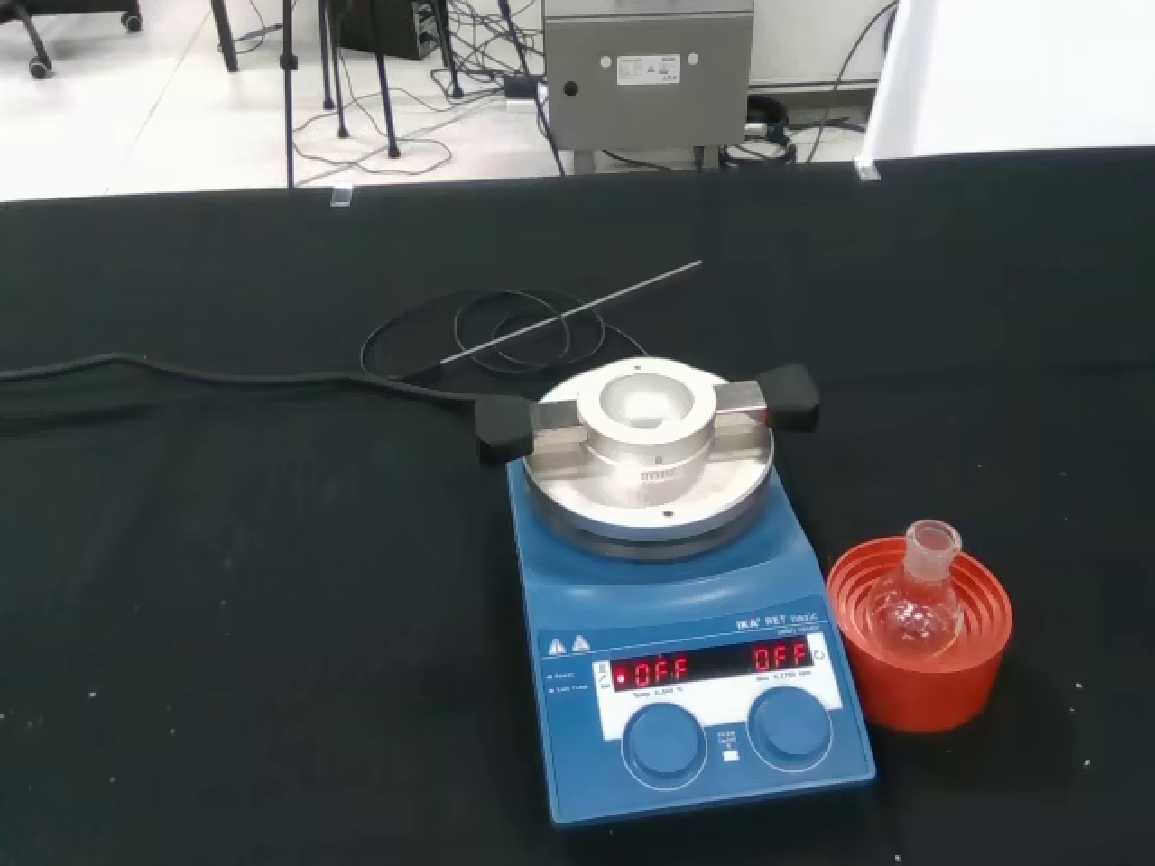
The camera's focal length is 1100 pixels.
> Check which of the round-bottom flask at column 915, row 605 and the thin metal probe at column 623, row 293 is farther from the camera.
The thin metal probe.
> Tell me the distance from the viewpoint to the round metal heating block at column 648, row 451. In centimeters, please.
58.3cm.
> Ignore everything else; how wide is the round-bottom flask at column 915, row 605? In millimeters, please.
41mm.
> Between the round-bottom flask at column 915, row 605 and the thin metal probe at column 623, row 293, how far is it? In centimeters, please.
40.9cm.
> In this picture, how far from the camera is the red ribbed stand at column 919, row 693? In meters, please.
0.561m.
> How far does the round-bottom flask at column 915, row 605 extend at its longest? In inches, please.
2.9in.
